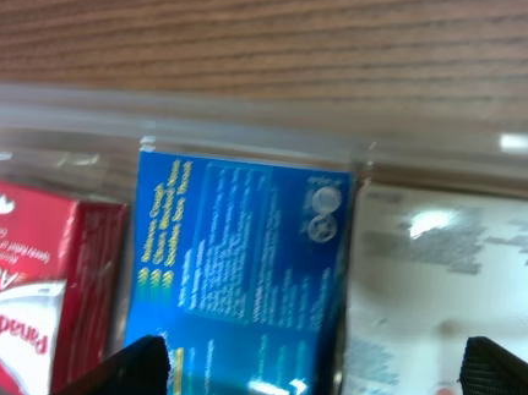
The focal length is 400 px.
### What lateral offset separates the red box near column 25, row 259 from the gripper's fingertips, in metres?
left: 0.115

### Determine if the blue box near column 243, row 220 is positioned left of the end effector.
Yes

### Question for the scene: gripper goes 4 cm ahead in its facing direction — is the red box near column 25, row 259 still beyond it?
Yes

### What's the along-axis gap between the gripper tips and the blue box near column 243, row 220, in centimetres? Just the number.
5.2

